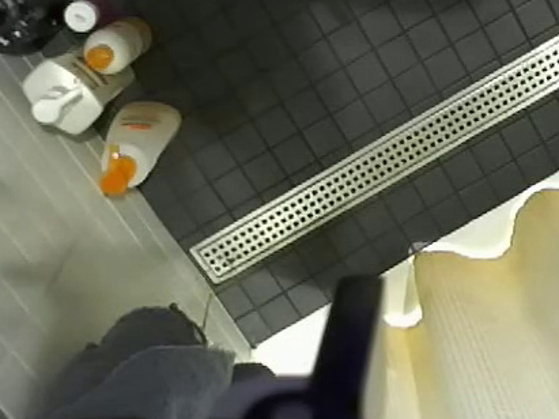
Query: does the spot at (551, 173) sit further than 0.6 m away from the lens
Result: Yes
Query: Which of these is closer to the viewer: the spot at (75, 399) or the spot at (491, 4)?
Result: The spot at (75, 399)
Query: The spot at (396, 185) is how far from the camera? (in meters)
Result: Approximately 1.54 m
Query: I'd like the distance from the camera to the spot at (412, 271). (in meters)
Result: Approximately 1.55 m
Query: How far back from the lens is the spot at (377, 231)? (in meters)
Result: Approximately 1.57 m
Query: Can you tell how far the spot at (391, 196) is from the camera? (in meters)
Result: Approximately 1.55 m
Query: need distance the spot at (396, 185) to the spot at (491, 4)
(in meters)
Result: Approximately 0.31 m
